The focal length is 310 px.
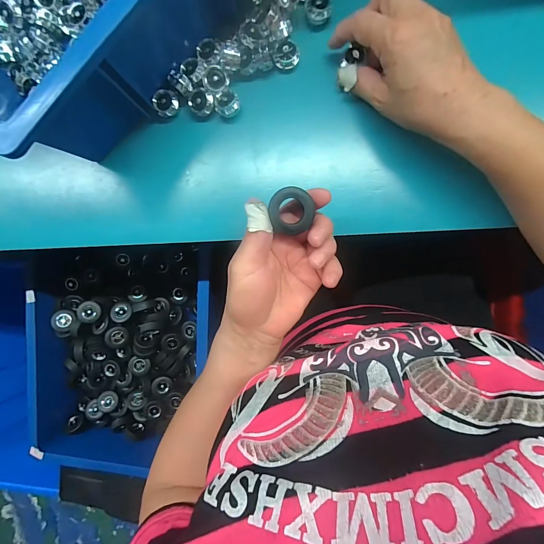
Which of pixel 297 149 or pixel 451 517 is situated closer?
pixel 451 517

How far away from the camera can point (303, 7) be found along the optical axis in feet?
0.987

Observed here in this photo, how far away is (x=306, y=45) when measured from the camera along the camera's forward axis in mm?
310

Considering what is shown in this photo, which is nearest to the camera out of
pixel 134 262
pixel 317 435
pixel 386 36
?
pixel 317 435

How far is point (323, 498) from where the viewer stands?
0.163m

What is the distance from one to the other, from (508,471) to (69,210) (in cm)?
41.6

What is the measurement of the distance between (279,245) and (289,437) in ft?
0.483

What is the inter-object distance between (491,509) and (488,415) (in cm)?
5.1

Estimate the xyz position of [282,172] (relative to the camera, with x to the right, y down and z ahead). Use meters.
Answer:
(0.011, -0.101, 0.315)

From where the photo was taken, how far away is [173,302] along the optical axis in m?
0.551

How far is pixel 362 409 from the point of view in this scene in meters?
0.202

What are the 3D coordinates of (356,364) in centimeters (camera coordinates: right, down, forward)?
(6.5, 7.2, 24.2)

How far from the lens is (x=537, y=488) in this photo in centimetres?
13.4

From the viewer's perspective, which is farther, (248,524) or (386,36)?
(386,36)

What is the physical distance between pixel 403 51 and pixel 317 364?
0.248m

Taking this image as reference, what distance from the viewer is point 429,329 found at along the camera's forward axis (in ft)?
0.828

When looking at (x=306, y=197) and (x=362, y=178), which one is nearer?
(x=306, y=197)

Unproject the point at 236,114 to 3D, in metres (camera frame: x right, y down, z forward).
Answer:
(-0.035, -0.159, 0.314)

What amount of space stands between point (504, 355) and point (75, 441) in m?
0.682

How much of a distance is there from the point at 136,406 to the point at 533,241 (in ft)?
2.025

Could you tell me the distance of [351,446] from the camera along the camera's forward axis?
7.17 inches

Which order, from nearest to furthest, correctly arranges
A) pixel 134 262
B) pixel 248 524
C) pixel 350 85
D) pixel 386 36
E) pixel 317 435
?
1. pixel 248 524
2. pixel 317 435
3. pixel 386 36
4. pixel 350 85
5. pixel 134 262

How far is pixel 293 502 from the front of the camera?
0.540 ft
